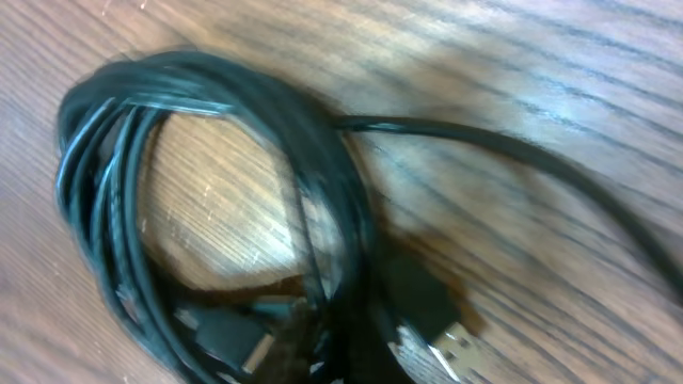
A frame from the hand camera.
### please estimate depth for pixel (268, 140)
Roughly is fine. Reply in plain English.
It's 0.12 m away.

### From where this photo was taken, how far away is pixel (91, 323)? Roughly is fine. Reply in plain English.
I'd say 0.17 m.

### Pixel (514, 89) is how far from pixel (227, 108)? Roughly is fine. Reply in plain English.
approx 0.09 m

